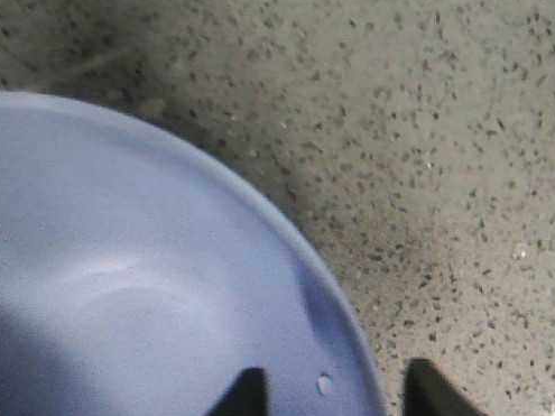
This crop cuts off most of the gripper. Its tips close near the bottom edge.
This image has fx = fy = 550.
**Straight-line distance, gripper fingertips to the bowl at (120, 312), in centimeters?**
8.9

